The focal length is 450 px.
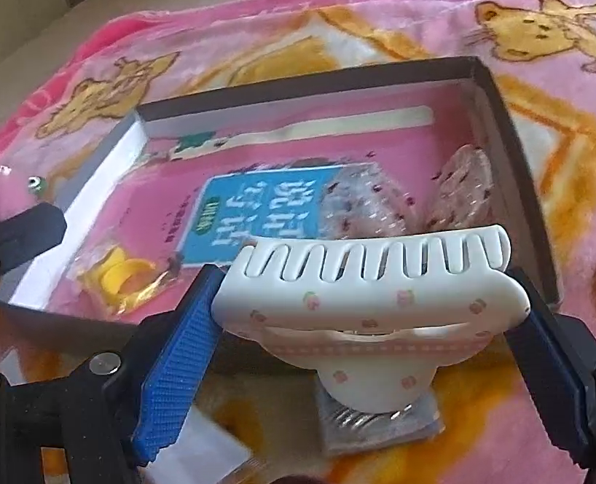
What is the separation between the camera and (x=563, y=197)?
8.60 inches

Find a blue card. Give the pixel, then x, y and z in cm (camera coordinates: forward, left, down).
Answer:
(249, 216), at (28.1, 3.0, -1.5)

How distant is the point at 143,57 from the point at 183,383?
0.620m

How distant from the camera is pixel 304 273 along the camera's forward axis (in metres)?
0.106

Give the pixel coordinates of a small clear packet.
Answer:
(382, 421)

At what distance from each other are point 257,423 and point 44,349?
0.153 metres

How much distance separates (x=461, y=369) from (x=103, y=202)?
0.959ft

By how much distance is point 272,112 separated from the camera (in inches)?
13.99

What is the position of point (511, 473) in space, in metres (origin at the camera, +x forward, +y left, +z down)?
(0.139, -0.075, 0.092)

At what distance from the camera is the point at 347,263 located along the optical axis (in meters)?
0.106

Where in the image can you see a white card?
[199, 453]

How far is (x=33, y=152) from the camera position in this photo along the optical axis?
0.474 meters

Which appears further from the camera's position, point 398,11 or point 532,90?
point 398,11

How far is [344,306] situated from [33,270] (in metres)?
0.255

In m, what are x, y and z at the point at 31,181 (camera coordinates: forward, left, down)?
(0.178, 0.123, -0.021)

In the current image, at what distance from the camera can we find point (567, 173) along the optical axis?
0.229 meters

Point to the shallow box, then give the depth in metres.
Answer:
(519, 183), 0.207 metres

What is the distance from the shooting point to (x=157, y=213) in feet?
1.031

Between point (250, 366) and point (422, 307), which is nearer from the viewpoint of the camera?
point (422, 307)

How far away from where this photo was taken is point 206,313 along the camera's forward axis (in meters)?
0.106

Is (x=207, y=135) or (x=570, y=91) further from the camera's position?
(x=207, y=135)
